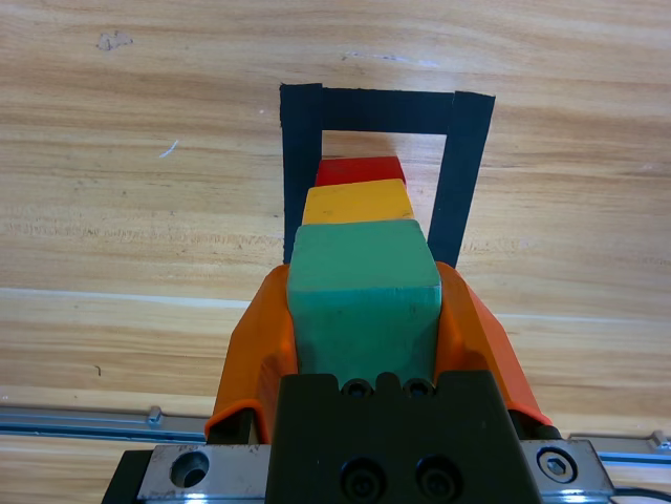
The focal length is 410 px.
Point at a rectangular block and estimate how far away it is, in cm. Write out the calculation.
Position in the image: (379, 200)
Edges: (305, 205), (408, 198)
Apparent size = √((408 − 305)² + (205 − 198)²) = 103 px
Real size ≈ 3.8 cm
Depth = focal length × real size ÷ apparent size = 410 × 3.8 ÷ 103 = 15.1 cm
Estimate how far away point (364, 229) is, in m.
0.135
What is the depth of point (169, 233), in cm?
23.8
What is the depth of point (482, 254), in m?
0.240
